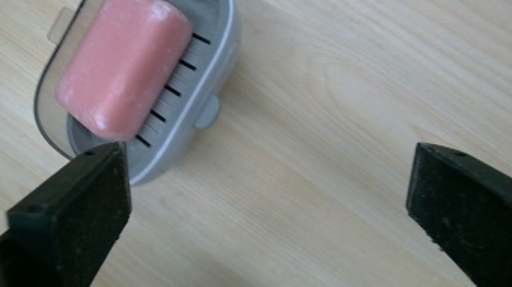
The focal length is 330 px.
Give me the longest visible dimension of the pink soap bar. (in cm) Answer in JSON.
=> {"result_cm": 7.7}
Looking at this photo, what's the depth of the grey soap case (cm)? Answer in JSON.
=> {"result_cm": 18.3}
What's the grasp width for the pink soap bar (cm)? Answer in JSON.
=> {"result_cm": 5.0}
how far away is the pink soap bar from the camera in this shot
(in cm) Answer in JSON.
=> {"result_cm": 17.2}
